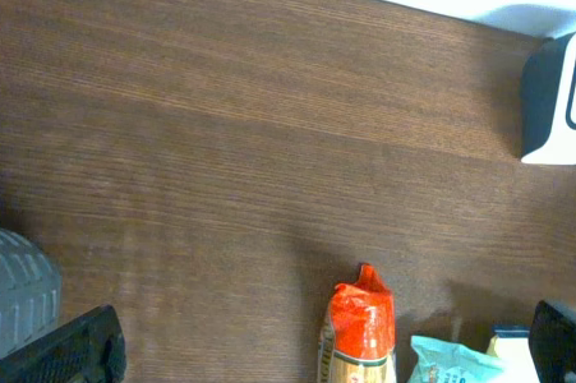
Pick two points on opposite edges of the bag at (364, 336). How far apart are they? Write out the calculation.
Physical size ≈ 6.1 cm
Opposite edges: (321, 336), (394, 336)
Size in pixels = 394 − 321 = 73 px
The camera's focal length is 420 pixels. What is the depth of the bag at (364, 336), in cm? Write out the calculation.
Depth = focal length × physical size / size in pixels = 420 × 6.1 / 73 = 35.1 cm
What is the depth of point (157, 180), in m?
0.368
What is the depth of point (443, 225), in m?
0.423
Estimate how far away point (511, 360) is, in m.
0.378
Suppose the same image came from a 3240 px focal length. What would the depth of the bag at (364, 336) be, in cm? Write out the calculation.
Depth = focal length × physical size / size in pixels = 3240 × 6.1 / 73 = 270.7 cm
